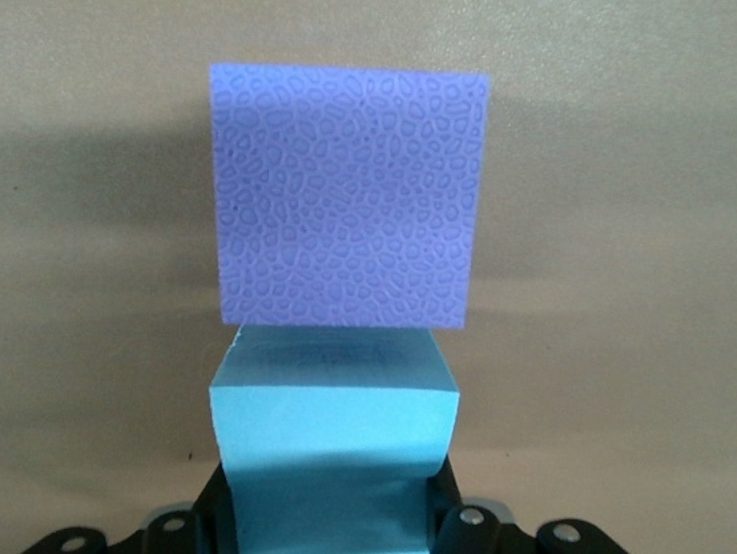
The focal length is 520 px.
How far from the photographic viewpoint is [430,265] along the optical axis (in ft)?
0.386

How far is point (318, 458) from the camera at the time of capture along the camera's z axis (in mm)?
129

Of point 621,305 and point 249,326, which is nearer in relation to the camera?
point 249,326

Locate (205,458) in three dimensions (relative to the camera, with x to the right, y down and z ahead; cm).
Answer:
(-6.6, 7.3, 20.6)

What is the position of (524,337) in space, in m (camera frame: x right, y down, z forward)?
(0.059, 0.023, 0.194)

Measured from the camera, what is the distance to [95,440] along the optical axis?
0.201m

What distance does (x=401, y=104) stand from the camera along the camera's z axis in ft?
0.350

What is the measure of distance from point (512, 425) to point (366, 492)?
0.095m

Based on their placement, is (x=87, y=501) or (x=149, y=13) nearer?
(x=149, y=13)

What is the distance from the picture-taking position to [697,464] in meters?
0.216

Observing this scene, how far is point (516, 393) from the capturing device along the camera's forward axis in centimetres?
20.2

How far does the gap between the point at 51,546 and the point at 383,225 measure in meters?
0.096

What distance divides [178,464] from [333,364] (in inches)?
4.44

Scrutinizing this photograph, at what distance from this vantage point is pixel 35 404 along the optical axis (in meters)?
0.195

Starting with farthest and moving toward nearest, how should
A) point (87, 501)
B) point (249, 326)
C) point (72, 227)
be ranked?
point (87, 501)
point (72, 227)
point (249, 326)

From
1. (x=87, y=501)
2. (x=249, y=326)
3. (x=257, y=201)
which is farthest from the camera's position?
(x=87, y=501)

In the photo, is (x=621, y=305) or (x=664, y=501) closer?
(x=621, y=305)

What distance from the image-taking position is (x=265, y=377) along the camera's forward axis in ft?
0.414

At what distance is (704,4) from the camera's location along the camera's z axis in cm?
15.9

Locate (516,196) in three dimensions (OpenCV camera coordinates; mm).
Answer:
(51, -27, 176)

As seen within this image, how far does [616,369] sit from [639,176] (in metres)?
0.075

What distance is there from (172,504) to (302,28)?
0.190 metres
